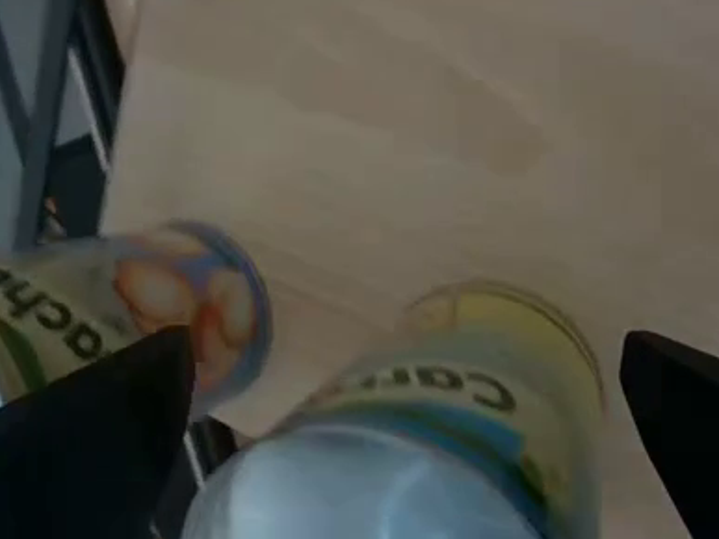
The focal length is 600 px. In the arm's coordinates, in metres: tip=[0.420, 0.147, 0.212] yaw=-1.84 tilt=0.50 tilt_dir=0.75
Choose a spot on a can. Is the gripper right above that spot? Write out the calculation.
Can: at (478, 387)
Where the gripper would land: (424, 361)
Offset right in the image ~ 0.009 m
Offset up in the image ~ -0.005 m
Image right, in the arm's axes = (cos(yaw), sin(yaw)) = (cos(-1.84), sin(-1.84)) = (-0.266, -0.964)
Image up, in the arm's axes = (-sin(yaw), cos(yaw)) = (0.964, -0.266)
Move = offset right * image right + offset up * image up = 0.009 * (-0.266, -0.964) + (-0.005) * (0.964, -0.266) = (-0.007, -0.007) m
Goal = tip + move = (0.420, 0.147) + (-0.007, -0.007) = (0.413, 0.140) m
Length of the move = sqrt((-0.007)**2 + (-0.007)**2) = 0.010 m
Lined up (within 0.02 m)? 0.010 < 0.02, so yes
